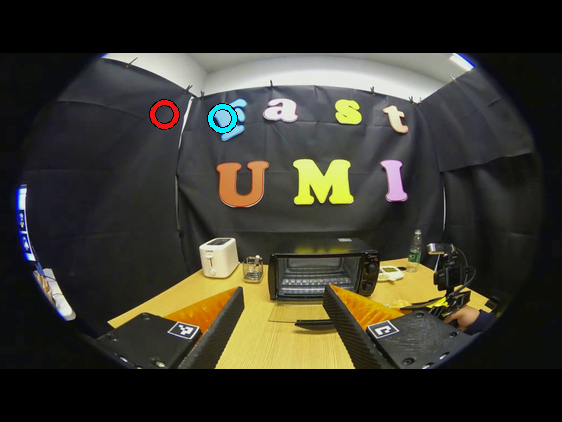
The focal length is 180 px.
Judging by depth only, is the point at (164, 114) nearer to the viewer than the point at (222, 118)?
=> Yes
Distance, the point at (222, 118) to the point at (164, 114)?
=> 39 cm
